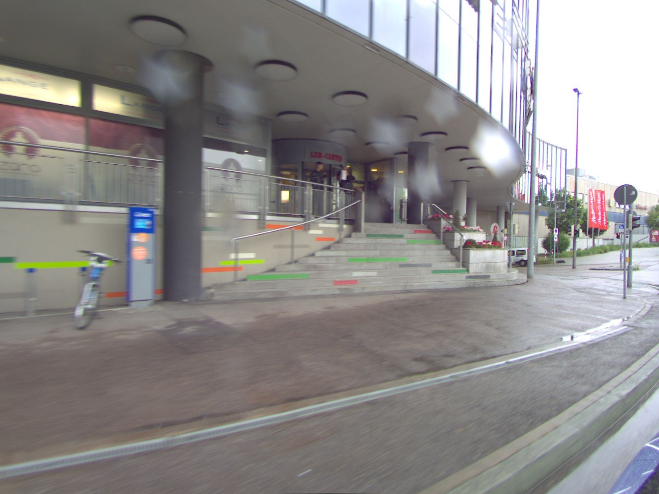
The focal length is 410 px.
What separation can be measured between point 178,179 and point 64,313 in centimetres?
311

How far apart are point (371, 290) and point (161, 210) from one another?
5281mm

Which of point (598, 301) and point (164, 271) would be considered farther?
point (598, 301)

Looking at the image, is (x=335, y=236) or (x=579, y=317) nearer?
(x=579, y=317)

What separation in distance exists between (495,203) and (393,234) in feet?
110

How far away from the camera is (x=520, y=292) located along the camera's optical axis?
11139mm

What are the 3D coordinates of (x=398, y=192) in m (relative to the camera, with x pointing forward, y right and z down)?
(19.28, 3.29, -2.47)

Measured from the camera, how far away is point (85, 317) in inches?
248

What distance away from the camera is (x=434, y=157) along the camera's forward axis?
18835 millimetres

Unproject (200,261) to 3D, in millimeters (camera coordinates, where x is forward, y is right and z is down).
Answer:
(8739, -2753, 287)

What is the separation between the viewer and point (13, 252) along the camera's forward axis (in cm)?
710

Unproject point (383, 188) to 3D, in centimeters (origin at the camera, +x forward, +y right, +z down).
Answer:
(1982, 263, -271)

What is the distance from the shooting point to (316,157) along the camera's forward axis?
15355 millimetres

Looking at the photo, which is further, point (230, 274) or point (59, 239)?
point (230, 274)

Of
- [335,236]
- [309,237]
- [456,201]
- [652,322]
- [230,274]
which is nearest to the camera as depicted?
[652,322]

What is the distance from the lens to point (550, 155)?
44702mm

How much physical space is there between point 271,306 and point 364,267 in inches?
154

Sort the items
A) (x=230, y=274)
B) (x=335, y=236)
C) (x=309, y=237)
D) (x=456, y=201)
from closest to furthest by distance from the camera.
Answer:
(x=230, y=274) → (x=309, y=237) → (x=335, y=236) → (x=456, y=201)

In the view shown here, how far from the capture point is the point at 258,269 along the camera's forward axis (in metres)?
10.2

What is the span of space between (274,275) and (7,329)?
5.26 meters

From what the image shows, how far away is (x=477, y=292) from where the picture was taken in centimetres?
1100

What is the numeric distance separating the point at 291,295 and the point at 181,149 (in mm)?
3878

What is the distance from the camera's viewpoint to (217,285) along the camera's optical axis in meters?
9.11
